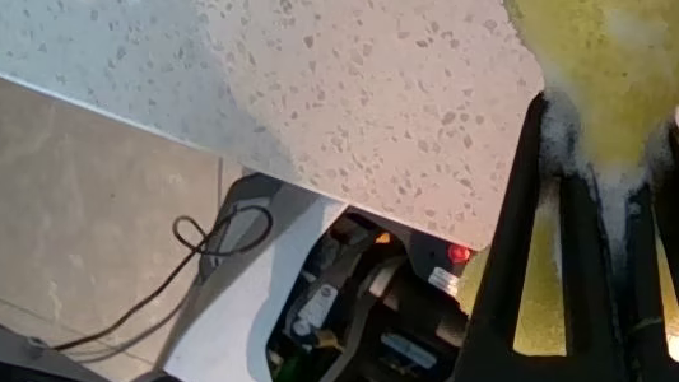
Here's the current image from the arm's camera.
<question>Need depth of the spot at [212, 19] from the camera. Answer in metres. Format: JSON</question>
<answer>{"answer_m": 0.322}</answer>
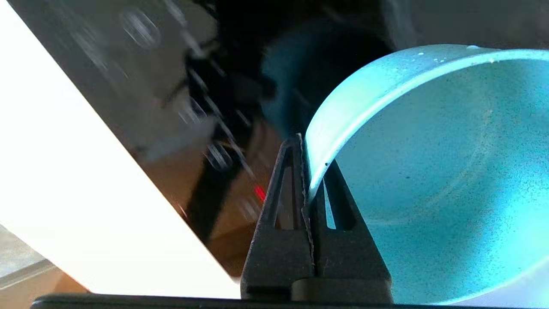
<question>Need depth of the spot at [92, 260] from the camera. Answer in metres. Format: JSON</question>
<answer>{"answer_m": 0.187}</answer>
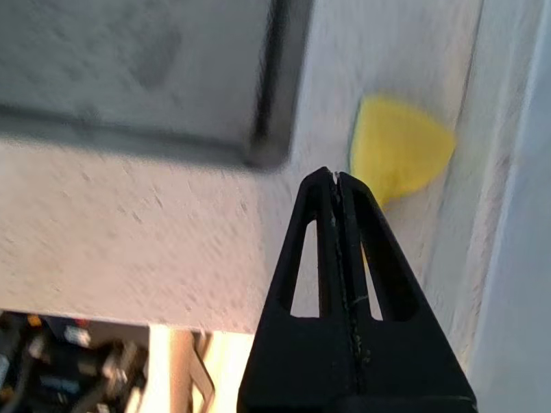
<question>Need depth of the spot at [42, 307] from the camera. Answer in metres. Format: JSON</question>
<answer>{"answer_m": 0.274}</answer>
